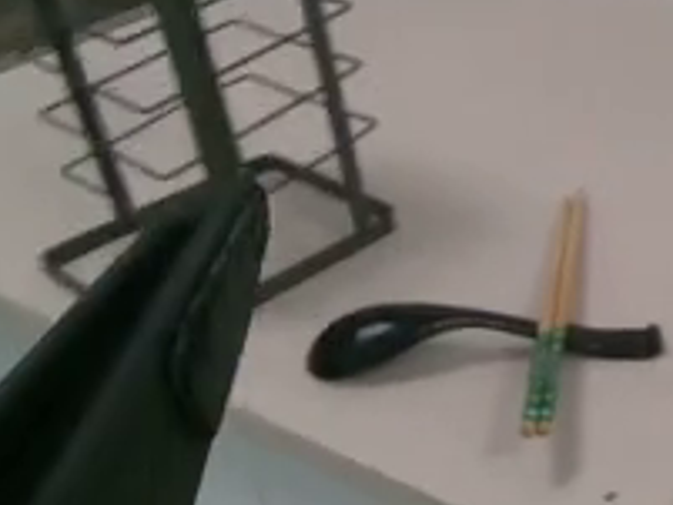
<question>Pick the nearer of the spoon located at (366, 339) and the point at (517, 1).</question>
<answer>the spoon located at (366, 339)</answer>
<question>the depth at the point at (410, 416)?</question>
<answer>~48.8 cm</answer>
<question>Compute the depth difference, the point at (5, 138) minus the point at (440, 449).</question>
<answer>~33.3 cm</answer>
<question>How far away does the point at (611, 142) sit from the point where this was shot?</question>
<answer>~69.4 cm</answer>
<question>Give me the range from the camera to the point at (453, 259).</question>
<answer>~59.6 cm</answer>
<question>Camera distance of the point at (524, 212)?</question>
<answer>~62.9 cm</answer>
